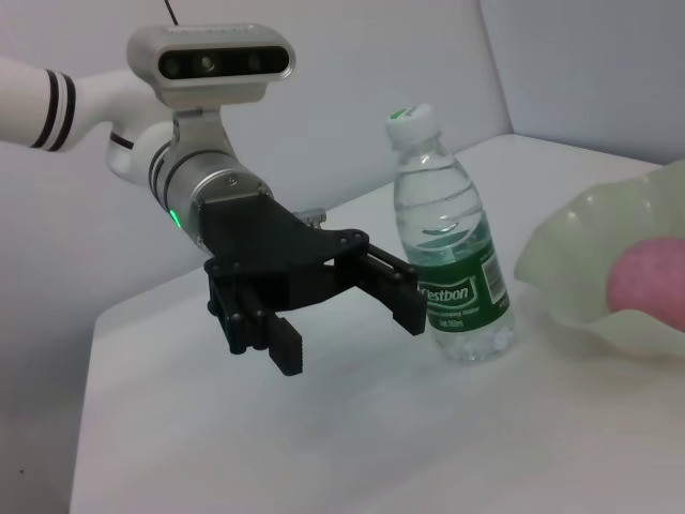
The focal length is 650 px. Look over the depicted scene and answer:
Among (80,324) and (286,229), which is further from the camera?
(80,324)

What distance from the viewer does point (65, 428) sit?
866 mm

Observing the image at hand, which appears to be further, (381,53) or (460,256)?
(381,53)

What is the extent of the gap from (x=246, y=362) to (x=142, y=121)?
22.6 cm

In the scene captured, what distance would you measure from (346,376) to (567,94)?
1.521 ft

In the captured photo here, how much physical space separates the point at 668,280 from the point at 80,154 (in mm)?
652

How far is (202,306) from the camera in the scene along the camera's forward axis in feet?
2.35

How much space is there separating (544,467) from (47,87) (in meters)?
0.39

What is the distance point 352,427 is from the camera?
0.44 m

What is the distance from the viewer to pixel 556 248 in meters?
0.47

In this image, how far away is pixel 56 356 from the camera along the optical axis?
830 mm

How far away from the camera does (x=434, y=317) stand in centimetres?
45.0

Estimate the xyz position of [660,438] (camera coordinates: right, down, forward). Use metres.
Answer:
(0.164, 0.095, 0.345)

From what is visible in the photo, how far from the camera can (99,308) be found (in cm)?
83.0

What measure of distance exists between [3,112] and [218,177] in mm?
167

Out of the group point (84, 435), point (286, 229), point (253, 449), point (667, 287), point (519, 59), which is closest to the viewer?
point (286, 229)

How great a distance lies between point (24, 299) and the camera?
2.611ft

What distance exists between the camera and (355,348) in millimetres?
530

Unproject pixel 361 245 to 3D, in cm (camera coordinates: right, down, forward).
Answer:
(0.6, -0.6, 31.2)

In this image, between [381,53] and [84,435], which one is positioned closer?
[84,435]

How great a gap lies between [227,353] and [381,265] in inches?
12.79

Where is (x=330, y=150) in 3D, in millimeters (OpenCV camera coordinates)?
(-26, -145, 865)

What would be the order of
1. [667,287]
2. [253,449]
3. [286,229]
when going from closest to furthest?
1. [286,229]
2. [667,287]
3. [253,449]
